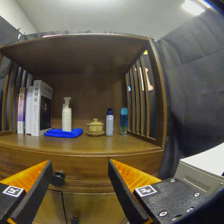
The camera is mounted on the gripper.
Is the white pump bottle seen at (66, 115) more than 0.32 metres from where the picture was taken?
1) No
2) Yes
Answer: 2
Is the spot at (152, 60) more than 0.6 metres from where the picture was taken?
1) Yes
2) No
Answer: 2
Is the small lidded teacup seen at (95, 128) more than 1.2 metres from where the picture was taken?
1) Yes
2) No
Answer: 2
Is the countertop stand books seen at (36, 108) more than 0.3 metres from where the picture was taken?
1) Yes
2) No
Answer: 1
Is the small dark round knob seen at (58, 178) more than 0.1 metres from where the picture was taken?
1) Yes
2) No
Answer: 1
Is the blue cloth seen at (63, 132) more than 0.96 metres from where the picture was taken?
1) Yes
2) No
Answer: 2
